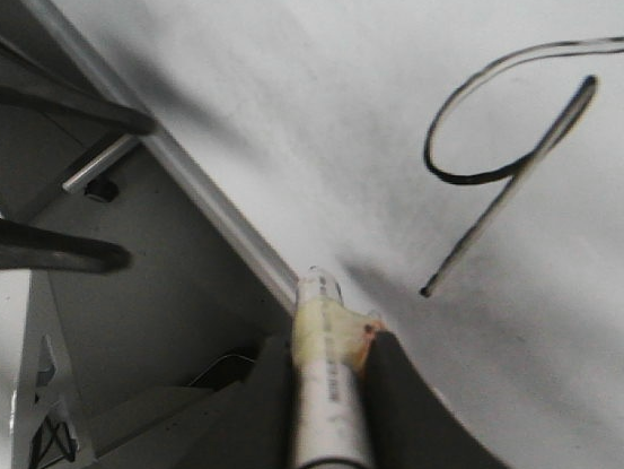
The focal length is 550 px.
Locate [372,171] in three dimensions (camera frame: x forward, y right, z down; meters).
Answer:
(0.221, 0.025, -0.025)

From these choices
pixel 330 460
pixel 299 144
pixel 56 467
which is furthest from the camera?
pixel 56 467

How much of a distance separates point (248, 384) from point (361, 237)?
0.15 metres

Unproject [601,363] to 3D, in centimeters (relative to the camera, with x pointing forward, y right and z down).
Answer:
(18.2, 9.6, 4.2)

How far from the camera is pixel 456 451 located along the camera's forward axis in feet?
0.23

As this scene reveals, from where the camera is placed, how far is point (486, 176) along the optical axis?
0.621 feet

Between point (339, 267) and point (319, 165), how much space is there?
1.88 inches

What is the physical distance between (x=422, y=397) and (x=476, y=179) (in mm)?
123

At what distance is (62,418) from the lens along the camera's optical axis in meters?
0.53

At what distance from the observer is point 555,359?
194 mm

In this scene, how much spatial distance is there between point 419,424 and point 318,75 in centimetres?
17.2

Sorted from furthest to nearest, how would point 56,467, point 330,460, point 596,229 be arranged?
1. point 56,467
2. point 596,229
3. point 330,460

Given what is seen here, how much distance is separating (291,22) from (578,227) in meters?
0.13

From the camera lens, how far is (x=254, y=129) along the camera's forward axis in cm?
26.1

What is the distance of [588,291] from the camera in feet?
0.58

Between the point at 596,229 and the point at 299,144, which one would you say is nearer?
the point at 596,229

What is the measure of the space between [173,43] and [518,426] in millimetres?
240

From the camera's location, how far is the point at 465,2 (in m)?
0.17

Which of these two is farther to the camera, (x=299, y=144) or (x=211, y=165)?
(x=211, y=165)

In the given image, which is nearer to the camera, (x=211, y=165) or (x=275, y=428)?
(x=275, y=428)

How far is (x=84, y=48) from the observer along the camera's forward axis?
35.3 cm

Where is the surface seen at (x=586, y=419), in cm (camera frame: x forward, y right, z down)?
(19.3, 9.5, 6.4)

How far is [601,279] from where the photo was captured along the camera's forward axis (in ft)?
0.57
